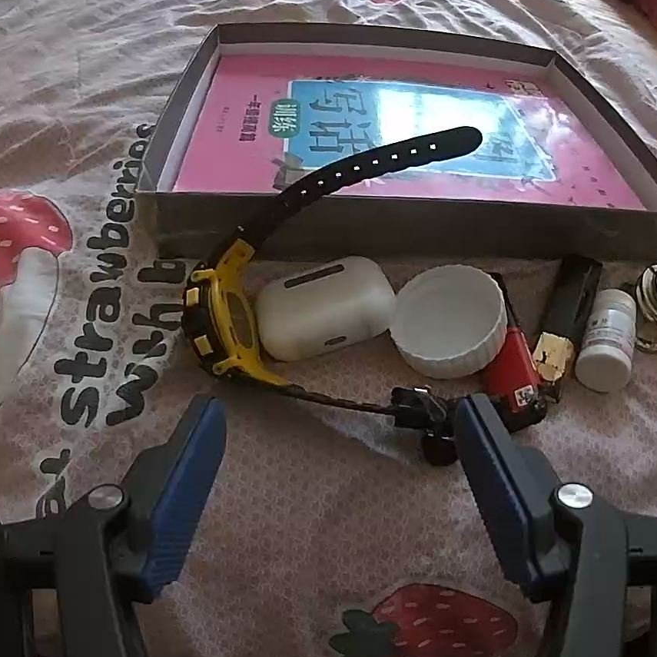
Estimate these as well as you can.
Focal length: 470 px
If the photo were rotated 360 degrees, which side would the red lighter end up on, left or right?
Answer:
Right
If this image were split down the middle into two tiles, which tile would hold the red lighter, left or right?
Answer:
Right
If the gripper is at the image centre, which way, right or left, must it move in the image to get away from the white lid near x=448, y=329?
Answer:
Left
